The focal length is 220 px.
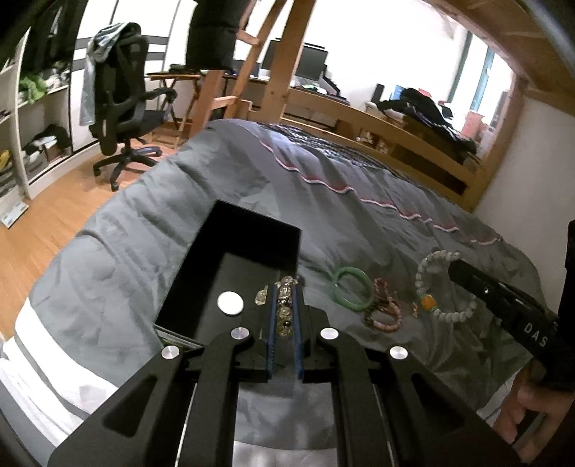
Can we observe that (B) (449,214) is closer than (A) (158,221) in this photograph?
No

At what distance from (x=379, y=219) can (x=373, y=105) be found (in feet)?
5.270

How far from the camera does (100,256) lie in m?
0.184

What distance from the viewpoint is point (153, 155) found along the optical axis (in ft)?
4.844

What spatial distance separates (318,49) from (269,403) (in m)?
2.126

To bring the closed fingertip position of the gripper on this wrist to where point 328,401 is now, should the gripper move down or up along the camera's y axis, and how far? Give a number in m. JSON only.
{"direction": "down", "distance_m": 0.139}

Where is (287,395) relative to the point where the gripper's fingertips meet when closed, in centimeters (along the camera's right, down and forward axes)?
(0.2, 12.8, 5.9)

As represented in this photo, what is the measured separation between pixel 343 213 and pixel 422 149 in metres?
0.709

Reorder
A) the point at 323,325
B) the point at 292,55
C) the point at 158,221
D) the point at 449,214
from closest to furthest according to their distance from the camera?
the point at 323,325, the point at 158,221, the point at 449,214, the point at 292,55

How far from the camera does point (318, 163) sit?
574 millimetres

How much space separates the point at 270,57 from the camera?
1453mm

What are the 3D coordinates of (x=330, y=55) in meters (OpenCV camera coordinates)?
(0.408, -1.650, 1.448)

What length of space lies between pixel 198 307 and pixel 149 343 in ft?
0.244

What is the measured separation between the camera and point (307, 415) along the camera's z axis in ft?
0.525

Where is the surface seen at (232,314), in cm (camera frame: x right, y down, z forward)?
(-6.0, 8.7, 24.0)

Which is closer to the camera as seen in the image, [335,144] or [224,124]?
[224,124]

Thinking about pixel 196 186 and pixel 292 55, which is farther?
pixel 292 55

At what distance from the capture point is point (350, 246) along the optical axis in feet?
1.229

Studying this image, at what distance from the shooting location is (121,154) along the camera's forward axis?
119.3 centimetres

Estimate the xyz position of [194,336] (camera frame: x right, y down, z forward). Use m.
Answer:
(-0.097, 0.104, 0.207)

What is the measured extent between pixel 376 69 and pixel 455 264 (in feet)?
6.887

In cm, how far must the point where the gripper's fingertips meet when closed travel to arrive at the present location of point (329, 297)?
19.3

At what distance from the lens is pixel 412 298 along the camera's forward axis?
0.334 m

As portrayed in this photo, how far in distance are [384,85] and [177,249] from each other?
2.105m

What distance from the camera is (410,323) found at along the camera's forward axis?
294mm

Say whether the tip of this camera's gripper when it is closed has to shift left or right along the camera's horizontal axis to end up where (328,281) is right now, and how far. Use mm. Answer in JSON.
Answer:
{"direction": "right", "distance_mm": 66}

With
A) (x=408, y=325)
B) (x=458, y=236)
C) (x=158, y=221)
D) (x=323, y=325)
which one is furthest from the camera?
(x=458, y=236)
